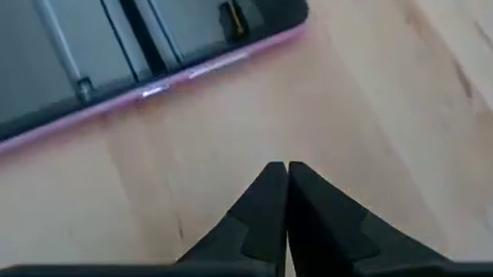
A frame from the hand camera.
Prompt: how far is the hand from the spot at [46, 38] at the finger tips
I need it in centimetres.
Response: 9.9 centimetres

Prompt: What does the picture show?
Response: A black gripper is over a light wooden surface, with part of a dark, compartmented object with a pink edge at the upper left.

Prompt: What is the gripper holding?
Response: The gripper isn't holding anything.

